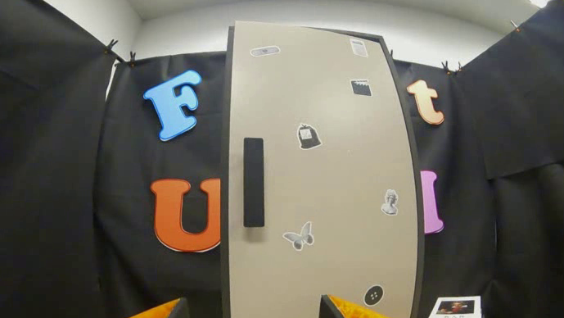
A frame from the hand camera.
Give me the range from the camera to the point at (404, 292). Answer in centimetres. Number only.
41.3
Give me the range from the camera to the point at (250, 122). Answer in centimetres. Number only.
48.2
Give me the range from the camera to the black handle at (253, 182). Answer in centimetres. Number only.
42.8
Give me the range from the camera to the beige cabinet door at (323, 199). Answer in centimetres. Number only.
44.9
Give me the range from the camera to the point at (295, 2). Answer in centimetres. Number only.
164.9
